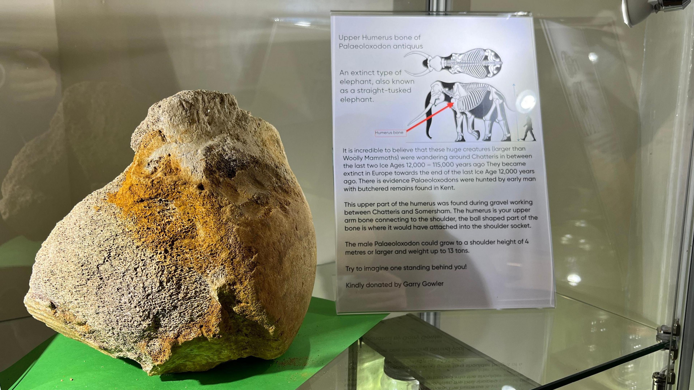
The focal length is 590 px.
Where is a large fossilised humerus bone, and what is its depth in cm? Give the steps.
Pixel: (184, 245)
Endpoints: (80, 341), (282, 149)
Size in the image = sqrt((282 - 80)^2 + (341 - 149)^2) = 279 px
True size: about 22.1 cm
Depth = focal length * true size / size in the image = 590 * 22.1 / 279 = 46.7 cm
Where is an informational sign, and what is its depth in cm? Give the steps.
Pixel: (439, 164)
Endpoints: (427, 17), (450, 308)
Size in the image = sqrt((450 - 427)^2 + (308 - 17)^2) = 292 px
True size: about 30.6 cm
Depth = focal length * true size / size in the image = 590 * 30.6 / 292 = 61.8 cm
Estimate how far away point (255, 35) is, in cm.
73.3
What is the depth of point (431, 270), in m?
0.610
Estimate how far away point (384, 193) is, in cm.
61.0
